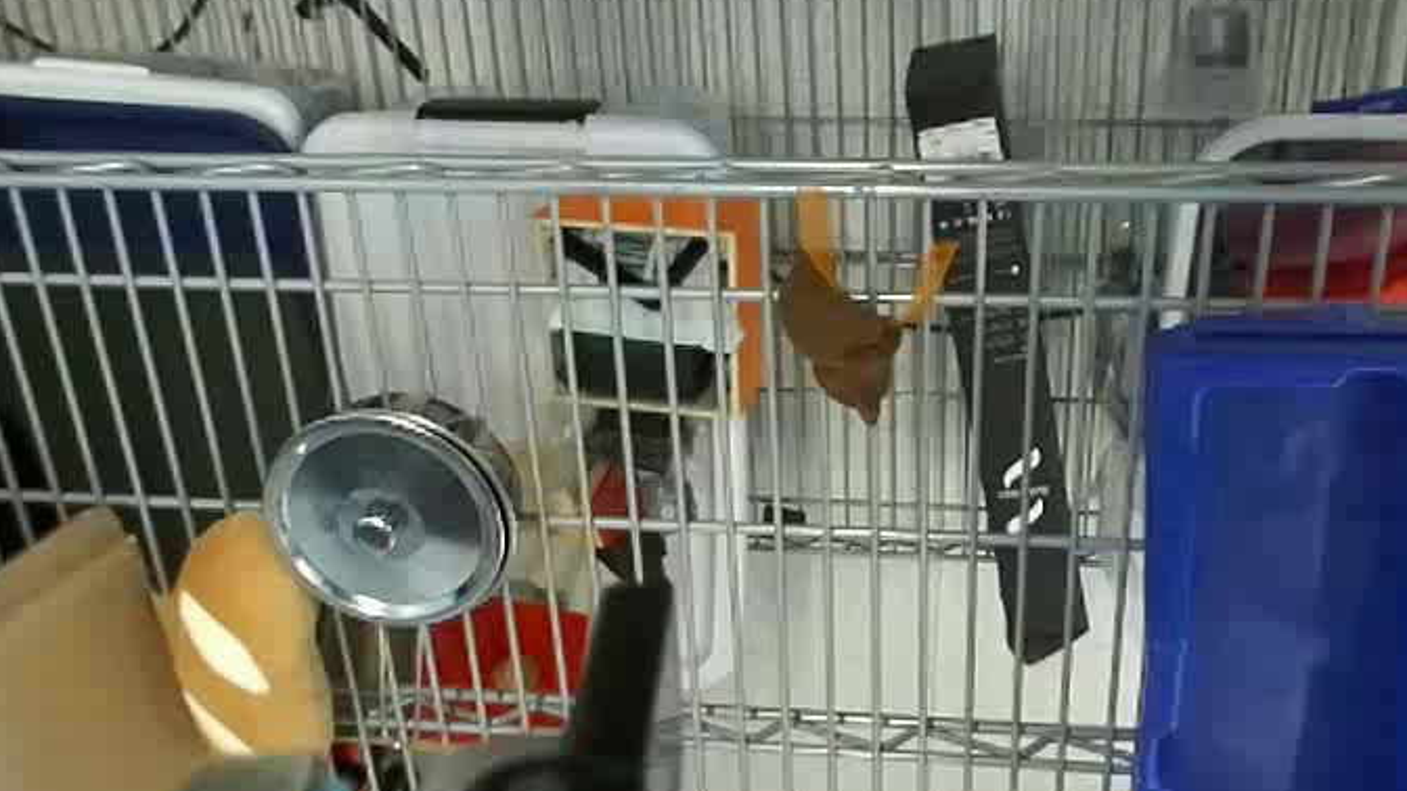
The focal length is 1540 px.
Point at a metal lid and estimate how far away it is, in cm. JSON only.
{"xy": [394, 478], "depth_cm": 59.7}
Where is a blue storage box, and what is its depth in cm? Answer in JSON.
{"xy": [1372, 467], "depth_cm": 54.0}
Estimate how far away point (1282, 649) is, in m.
0.570
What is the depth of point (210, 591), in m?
0.620
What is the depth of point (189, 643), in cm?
62.8
